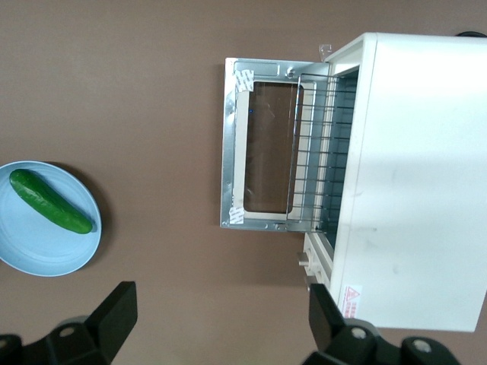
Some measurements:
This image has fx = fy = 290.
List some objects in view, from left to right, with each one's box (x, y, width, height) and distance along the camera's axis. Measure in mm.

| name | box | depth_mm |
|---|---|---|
| light blue plate | [0, 161, 101, 116] | 563 |
| green cucumber | [10, 169, 83, 65] | 506 |
| white toaster oven | [221, 33, 266, 299] | 323 |

